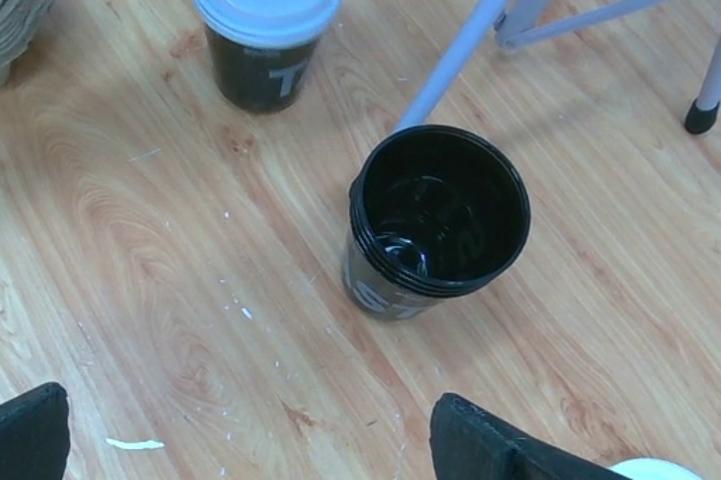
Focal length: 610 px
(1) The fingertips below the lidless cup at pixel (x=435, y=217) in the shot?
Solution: yes
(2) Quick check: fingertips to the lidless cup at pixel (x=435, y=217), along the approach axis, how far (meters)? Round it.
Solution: 0.20
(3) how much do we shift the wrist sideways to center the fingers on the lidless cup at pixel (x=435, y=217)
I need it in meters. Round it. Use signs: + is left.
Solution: -0.10
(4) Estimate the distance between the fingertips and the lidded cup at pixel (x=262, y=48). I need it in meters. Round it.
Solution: 0.27
